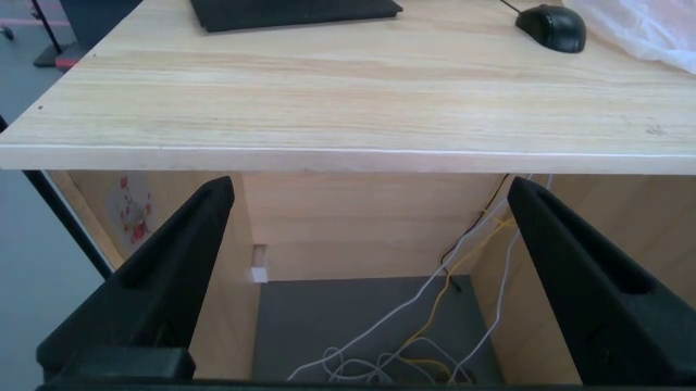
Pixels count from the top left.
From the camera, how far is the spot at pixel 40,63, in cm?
212.4cm
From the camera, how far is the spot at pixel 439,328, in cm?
113.1cm
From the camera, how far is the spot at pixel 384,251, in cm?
112.3cm
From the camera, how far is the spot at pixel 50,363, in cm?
6.5cm
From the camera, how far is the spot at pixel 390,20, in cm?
40.9cm
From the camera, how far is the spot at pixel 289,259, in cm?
111.0cm
